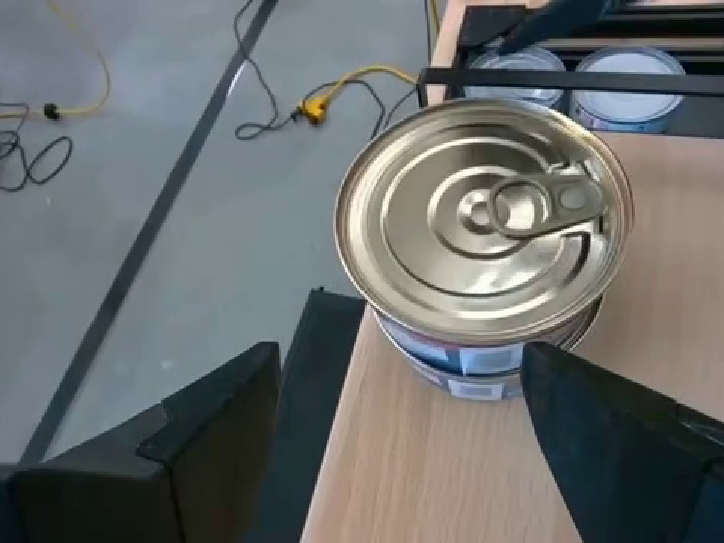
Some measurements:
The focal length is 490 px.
am i right that the tins at (484, 240) is further from camera than point (231, 355)
Answer yes or no. No
What is the depth separation between point (700, 216) and point (30, 21), the farther of the two? Give it in cm. 218
ok so point (44, 44) and point (92, 376), which one is further away from the camera in this shot point (44, 44)
How far off is point (223, 273) from whoever took this picture? Give it in cm. 149
I need to know: is point (92, 377) over 320 cm from the camera? Answer yes or no. No
What distance separates the tins at (484, 240) from point (223, 273)? Give it in cm. 142
